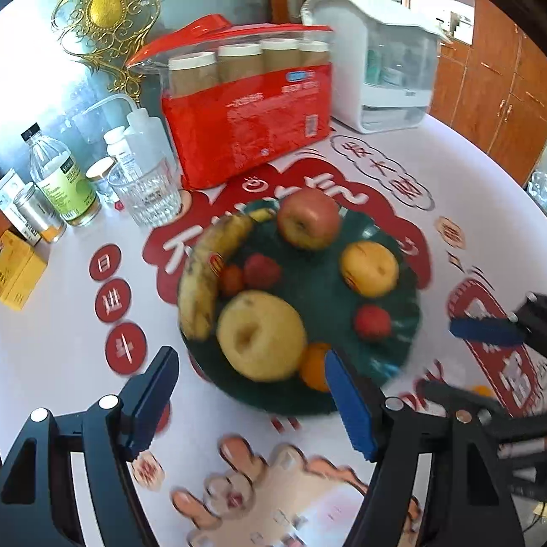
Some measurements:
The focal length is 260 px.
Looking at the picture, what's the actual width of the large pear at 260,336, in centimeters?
7.3
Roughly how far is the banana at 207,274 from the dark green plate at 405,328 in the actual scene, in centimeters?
19.3
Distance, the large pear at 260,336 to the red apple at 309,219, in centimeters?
12.5
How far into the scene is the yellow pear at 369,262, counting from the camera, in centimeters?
21.1
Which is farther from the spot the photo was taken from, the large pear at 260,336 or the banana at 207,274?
banana
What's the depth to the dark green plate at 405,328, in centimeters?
20.9
